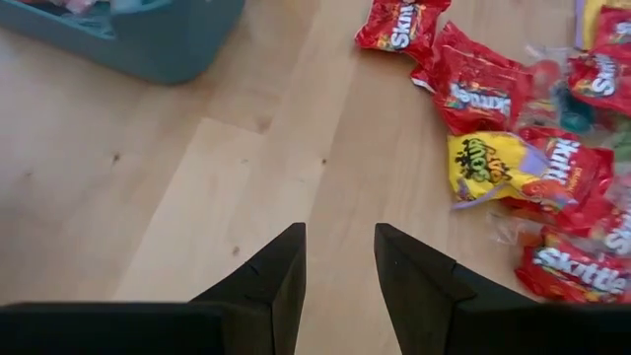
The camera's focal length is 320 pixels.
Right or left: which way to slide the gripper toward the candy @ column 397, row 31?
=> Right
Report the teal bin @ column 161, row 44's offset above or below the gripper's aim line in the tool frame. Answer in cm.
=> Up 6.7 centimetres
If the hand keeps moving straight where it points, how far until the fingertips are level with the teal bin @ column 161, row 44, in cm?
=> 10.4 centimetres
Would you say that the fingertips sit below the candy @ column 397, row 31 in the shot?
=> Yes
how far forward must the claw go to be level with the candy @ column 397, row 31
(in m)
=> 0.189 metres
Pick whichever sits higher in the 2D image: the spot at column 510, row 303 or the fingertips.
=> The fingertips
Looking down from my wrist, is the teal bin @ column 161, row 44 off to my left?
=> Yes
